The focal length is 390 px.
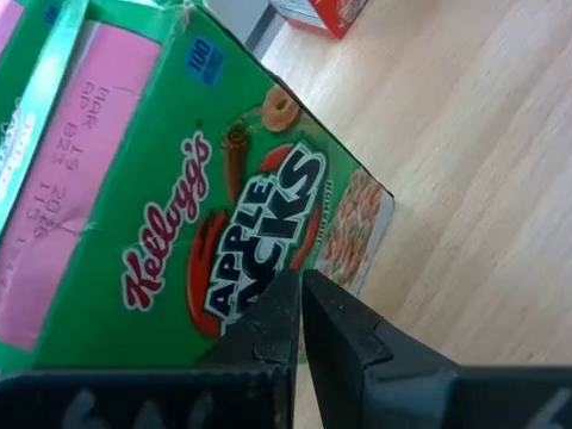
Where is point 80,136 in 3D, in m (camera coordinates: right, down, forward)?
(-0.039, -0.015, 0.071)

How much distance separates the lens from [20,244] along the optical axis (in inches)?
2.79

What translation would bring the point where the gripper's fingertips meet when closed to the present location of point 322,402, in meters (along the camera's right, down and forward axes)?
(0.004, 0.020, -0.027)

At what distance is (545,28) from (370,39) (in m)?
0.07

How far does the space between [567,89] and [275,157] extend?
112mm

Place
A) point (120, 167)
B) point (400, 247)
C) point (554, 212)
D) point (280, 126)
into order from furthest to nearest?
point (400, 247) > point (554, 212) > point (280, 126) > point (120, 167)

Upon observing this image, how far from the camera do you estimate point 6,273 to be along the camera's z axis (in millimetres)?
70

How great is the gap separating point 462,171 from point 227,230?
0.330 ft

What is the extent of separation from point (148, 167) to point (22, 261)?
0.098ft

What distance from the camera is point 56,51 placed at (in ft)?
0.24

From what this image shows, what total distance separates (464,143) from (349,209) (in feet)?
0.18

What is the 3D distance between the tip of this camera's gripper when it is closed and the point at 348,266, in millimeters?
40

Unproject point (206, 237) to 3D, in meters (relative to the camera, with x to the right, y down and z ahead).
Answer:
(-0.019, 0.006, 0.090)

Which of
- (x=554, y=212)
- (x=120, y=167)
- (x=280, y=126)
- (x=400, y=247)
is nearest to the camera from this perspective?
(x=120, y=167)

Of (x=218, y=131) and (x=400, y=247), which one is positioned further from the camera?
(x=400, y=247)

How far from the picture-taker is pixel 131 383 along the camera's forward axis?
1.35 inches

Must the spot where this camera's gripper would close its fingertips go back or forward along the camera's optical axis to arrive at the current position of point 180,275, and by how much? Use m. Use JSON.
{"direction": "back", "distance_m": 0.022}

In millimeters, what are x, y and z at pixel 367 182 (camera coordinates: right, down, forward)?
(29, -11, 139)

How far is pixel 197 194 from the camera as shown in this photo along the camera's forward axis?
0.09 metres

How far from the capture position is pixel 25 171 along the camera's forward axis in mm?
71

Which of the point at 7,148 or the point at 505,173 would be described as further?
the point at 505,173

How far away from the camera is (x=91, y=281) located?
0.07m

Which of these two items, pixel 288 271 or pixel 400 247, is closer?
pixel 288 271

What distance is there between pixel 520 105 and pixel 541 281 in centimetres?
6.4

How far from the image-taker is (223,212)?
9.2 cm

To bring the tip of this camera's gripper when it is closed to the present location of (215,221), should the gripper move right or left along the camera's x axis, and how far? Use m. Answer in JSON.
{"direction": "left", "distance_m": 0.021}

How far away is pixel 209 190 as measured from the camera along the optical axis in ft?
0.29
